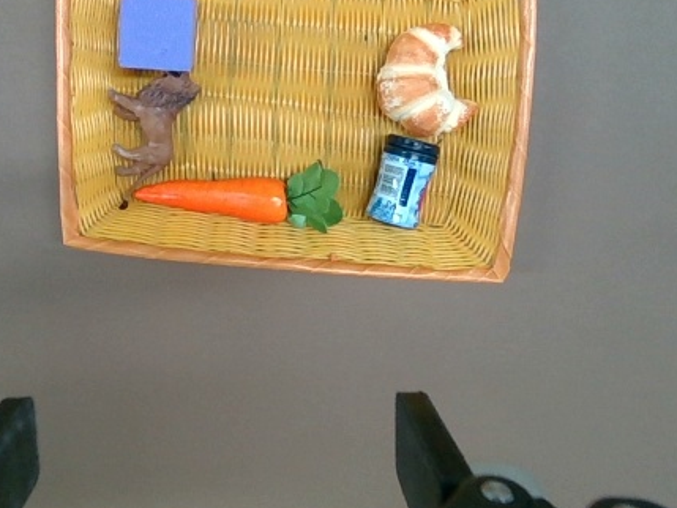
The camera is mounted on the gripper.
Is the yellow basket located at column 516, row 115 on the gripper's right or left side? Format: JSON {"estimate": "right"}
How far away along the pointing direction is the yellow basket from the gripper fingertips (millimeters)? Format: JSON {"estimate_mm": 359}
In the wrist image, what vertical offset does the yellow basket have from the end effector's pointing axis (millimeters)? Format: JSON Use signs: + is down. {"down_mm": -73}
